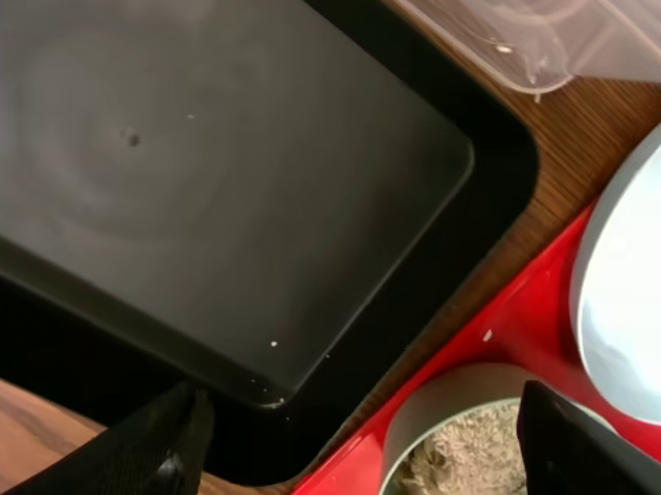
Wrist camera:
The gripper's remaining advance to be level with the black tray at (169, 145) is 4.4 in.
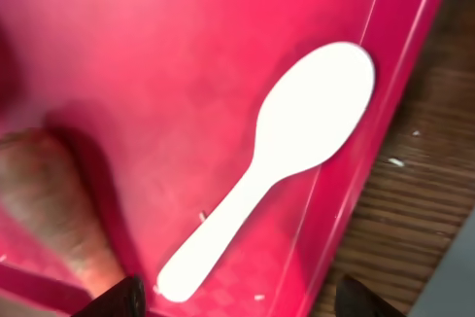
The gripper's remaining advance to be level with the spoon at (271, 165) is 1.8 in.
